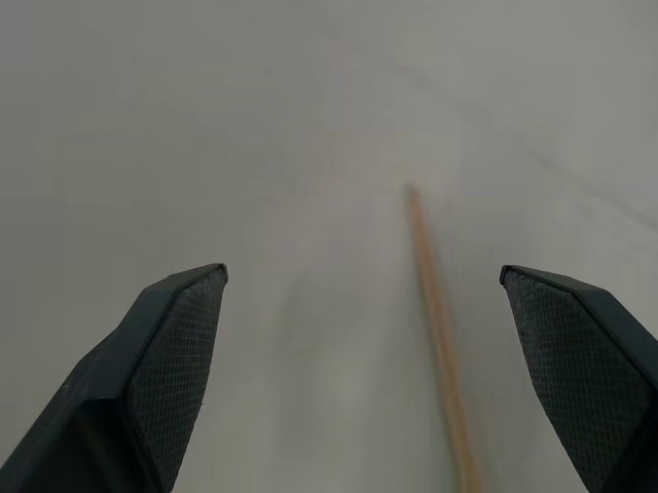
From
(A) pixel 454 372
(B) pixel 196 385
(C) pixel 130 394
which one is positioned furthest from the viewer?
(A) pixel 454 372

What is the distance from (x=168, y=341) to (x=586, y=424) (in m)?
0.073

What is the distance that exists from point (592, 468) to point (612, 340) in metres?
0.023

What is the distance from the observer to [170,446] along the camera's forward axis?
0.221ft

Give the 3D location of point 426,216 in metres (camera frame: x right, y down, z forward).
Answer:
(0.045, -0.015, 0.190)

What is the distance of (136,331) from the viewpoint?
2.57 inches

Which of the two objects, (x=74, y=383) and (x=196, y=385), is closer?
(x=74, y=383)

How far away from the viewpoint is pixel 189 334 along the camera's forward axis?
0.077 meters

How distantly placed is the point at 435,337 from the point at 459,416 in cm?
3.1

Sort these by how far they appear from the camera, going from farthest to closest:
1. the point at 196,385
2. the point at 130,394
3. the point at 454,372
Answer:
the point at 454,372, the point at 196,385, the point at 130,394

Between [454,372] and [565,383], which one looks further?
[454,372]

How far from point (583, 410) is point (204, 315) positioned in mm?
74

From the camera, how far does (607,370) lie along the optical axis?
64 mm

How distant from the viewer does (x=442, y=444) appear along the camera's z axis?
14.6 cm

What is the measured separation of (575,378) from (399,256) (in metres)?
0.110

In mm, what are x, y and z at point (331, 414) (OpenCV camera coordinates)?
(1, 59, 144)

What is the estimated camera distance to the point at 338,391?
0.149 m

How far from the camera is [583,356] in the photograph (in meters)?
0.070

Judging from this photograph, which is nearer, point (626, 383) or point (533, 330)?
point (626, 383)

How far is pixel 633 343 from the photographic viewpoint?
0.205 feet

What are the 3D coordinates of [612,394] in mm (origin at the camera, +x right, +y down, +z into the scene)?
(45, 23, 63)

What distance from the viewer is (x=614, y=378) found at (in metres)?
0.063
